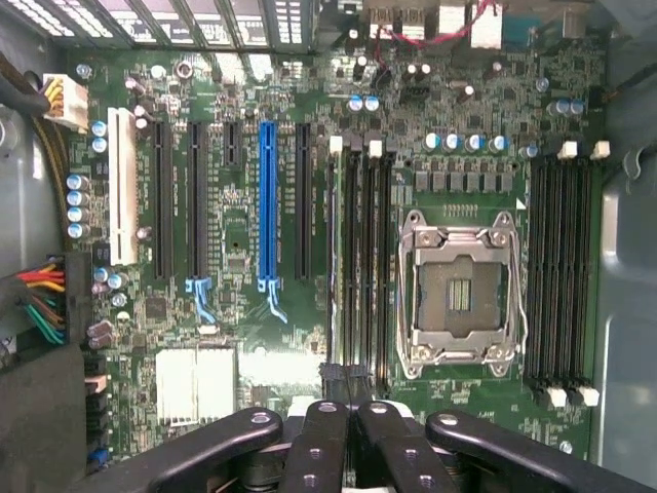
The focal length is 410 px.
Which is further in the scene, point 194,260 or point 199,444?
point 194,260

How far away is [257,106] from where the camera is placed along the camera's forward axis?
0.786 feet

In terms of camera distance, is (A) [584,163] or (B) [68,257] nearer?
(B) [68,257]

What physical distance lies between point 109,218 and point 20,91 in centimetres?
7.7

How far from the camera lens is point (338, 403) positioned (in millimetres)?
113

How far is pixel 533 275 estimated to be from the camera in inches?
9.83

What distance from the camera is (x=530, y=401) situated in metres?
0.259

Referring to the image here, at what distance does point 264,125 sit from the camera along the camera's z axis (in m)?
0.232

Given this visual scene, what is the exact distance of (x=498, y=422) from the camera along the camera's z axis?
0.848 ft

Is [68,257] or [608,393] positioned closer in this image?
[68,257]

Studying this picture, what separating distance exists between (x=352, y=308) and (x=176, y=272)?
108 mm

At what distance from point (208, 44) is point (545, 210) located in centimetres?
22.5

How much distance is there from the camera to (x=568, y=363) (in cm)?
25.5

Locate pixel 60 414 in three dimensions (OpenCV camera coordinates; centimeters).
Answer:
(-13.2, 8.0, 19.7)

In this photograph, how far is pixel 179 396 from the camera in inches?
9.30

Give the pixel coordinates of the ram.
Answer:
(335,257)

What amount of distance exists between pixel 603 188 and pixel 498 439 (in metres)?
0.229

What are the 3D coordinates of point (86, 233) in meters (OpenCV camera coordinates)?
(-0.141, -0.010, 0.235)
